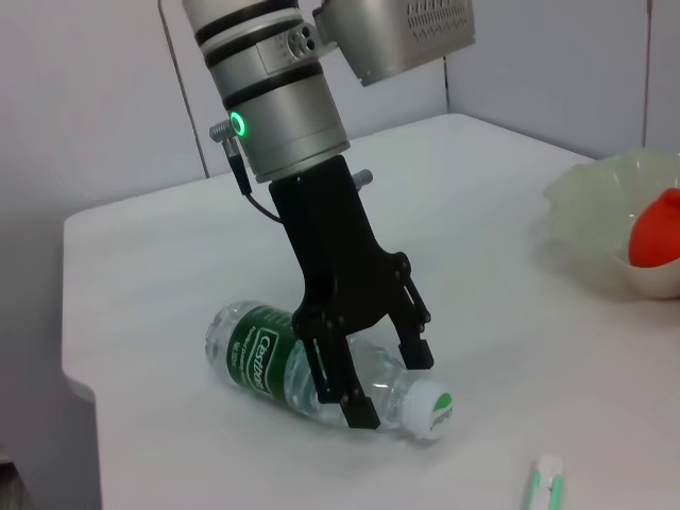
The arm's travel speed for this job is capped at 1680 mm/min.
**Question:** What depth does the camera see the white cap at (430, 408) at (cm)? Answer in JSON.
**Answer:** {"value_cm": 37.0}

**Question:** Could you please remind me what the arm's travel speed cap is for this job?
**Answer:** The arm's travel speed is capped at 1680 mm/min.

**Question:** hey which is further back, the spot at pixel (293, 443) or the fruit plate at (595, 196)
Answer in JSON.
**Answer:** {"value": "fruit plate at (595, 196)"}

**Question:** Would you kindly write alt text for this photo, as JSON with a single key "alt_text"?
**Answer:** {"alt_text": "A robot arm with a black two-fingered gripper reaches over a clear plastic bottle with a green label lying on a white table, with a red object in a pale bowl at the right."}

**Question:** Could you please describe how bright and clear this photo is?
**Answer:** The scene is evenly and fairly brightly lit, with a slightly soft but clear image.

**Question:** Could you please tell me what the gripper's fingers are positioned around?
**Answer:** A clear plastic bottle lying on its side

